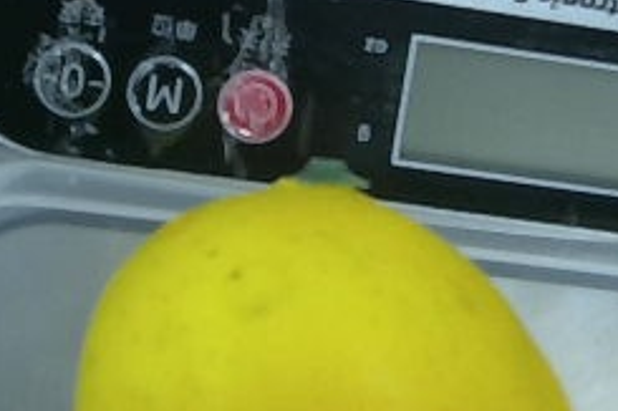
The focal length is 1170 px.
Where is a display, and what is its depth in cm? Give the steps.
Location: (558, 122)
Endpoints: (552, 184), (569, 59)
Apparent span = √((569 - 552)² + (184 - 59)²) = 126 px
Physical span ≈ 2.1 cm
Depth = focal length × physical span / apparent span = 1170 × 2.1 / 126 = 19.5 cm
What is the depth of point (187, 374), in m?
0.14
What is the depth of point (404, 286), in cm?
14.5
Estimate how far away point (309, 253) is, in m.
0.15
